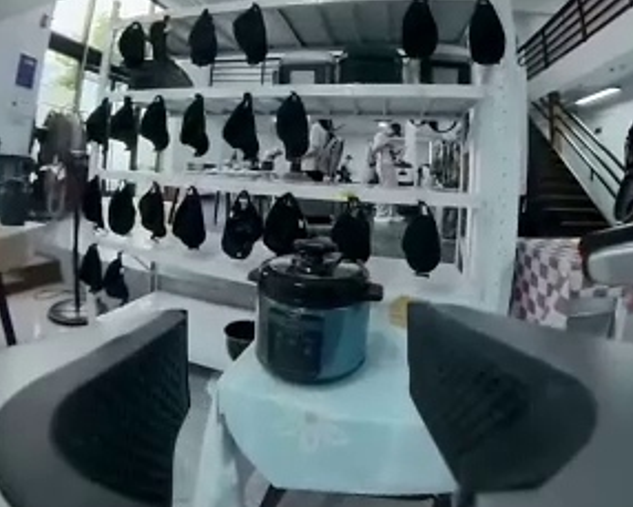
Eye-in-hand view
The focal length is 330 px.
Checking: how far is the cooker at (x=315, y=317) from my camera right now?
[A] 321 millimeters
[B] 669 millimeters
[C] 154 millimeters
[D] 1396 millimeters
[B]
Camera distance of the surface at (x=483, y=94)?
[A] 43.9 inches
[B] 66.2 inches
[A]
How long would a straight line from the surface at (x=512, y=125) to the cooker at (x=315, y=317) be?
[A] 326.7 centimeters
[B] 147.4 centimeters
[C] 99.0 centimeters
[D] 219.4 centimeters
[B]
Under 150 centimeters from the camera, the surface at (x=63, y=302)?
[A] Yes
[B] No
[B]
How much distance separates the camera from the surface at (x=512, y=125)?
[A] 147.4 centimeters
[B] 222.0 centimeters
[A]
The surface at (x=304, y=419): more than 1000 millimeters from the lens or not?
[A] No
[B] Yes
[A]
